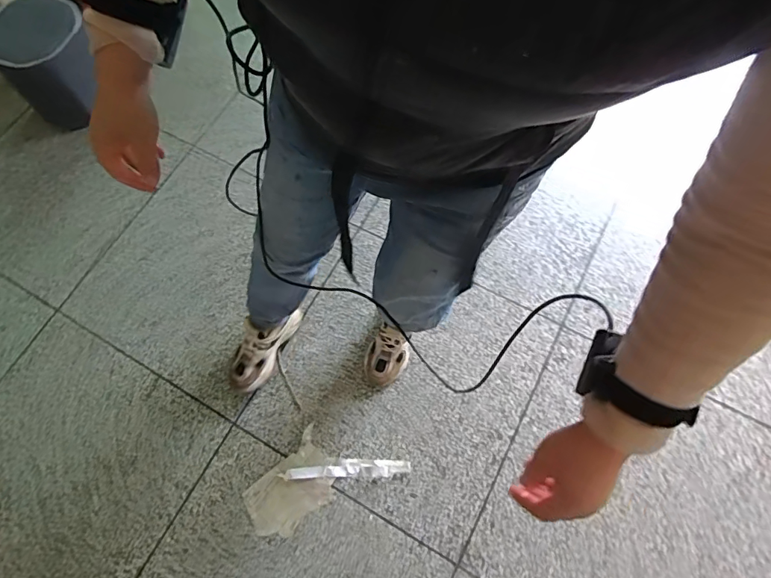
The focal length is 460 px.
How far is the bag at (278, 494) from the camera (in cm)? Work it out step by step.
Edges: (335, 458), (259, 536)
Actual span ≈ 25.3 cm
Span in the image = √((335 − 259)² + (536 − 458)²) = 109 px
Depth = focal length × actual span ÷ span in the image = 460 × 25.3 ÷ 109 = 106.8 cm
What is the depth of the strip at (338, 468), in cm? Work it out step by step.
Edges: (286, 470), (411, 468)
Actual span ≈ 29.3 cm
Span in the image = √((411 − 286)² + (470 − 468)²) = 125 px
Depth = focal length × actual span ÷ span in the image = 460 × 29.3 ÷ 125 = 107.8 cm
